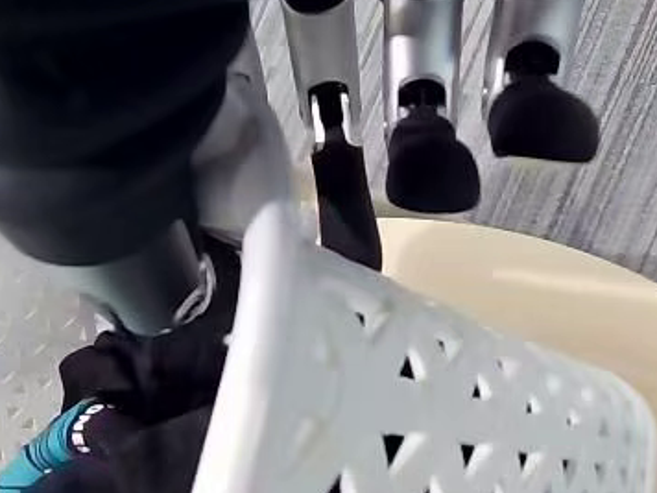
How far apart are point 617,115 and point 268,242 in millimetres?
677

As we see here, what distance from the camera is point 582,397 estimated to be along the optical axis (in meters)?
0.16

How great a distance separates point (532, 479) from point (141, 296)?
97 millimetres

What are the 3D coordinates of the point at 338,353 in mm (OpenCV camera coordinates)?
(2, 17, 94)

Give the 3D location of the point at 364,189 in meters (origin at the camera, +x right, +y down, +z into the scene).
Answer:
(0.010, -0.015, 0.156)

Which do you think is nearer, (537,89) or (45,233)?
(45,233)

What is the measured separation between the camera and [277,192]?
99 millimetres

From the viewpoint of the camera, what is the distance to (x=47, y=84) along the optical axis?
5.6cm

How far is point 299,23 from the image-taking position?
0.14 metres

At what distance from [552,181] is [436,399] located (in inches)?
25.19

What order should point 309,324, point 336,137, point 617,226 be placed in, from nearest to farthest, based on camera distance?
1. point 309,324
2. point 336,137
3. point 617,226

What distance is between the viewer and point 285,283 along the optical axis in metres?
0.09

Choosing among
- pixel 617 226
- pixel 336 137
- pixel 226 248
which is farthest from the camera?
pixel 617 226

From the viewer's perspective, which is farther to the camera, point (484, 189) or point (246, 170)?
point (484, 189)

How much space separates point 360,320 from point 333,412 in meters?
0.02

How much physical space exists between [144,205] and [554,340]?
204mm

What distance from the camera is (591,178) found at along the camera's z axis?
663 millimetres

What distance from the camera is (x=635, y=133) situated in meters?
0.64

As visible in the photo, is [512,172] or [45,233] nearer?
[45,233]

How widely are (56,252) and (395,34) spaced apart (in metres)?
0.10

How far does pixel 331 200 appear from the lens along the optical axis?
0.492 ft

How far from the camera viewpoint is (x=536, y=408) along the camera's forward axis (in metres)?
0.14

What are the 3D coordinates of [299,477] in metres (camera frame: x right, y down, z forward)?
(-0.004, 0.033, 0.086)
